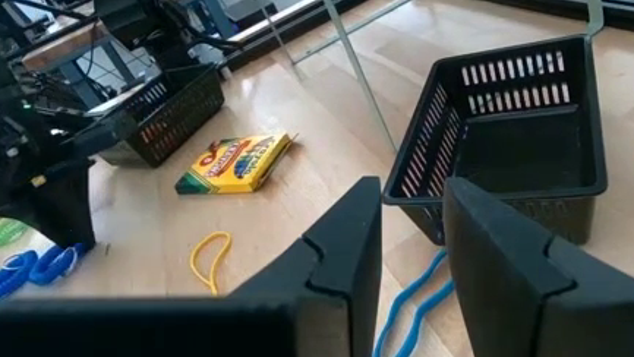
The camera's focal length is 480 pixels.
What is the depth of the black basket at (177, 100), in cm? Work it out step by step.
Physical span ≈ 16.6 cm
Edges: (107, 162), (217, 70)
Apparent span = √((217 - 107)² + (162 - 70)²) = 143 px
Depth = focal length · physical span / apparent span = 480 · 16.6 / 143 = 55.7 cm
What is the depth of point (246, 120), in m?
0.544
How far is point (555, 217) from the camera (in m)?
0.232
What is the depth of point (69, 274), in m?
0.412
